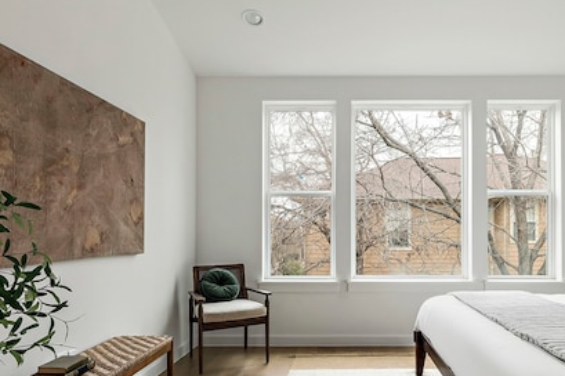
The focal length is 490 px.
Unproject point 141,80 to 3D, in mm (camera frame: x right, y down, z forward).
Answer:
(-973, -740, 3663)

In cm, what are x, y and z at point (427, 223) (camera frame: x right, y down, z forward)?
(141, 34, 462)

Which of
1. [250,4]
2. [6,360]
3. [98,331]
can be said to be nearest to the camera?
[6,360]

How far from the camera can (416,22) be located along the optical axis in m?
3.89

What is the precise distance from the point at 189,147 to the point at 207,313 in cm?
161

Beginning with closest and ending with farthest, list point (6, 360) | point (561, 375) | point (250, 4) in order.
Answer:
point (561, 375) < point (6, 360) < point (250, 4)

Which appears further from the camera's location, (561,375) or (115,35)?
(115,35)

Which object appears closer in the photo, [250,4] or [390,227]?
[250,4]

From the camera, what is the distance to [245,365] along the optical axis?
389 cm

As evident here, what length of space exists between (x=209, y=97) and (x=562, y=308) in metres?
3.57

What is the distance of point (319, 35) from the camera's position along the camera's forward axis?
13.5 ft

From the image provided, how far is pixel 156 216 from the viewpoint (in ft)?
12.7

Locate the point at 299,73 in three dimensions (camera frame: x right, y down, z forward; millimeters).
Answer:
(169, -1055, 4685)

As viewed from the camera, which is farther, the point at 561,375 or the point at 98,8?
the point at 98,8

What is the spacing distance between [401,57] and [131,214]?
2603mm

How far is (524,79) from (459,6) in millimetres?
1254

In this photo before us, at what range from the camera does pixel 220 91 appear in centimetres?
483

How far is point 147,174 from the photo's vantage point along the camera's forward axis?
3.71 m

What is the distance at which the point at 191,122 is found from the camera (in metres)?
4.69

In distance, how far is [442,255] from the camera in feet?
15.0

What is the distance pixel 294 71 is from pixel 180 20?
1.09 metres

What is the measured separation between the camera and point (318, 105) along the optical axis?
4.82 meters

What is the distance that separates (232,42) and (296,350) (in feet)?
8.97
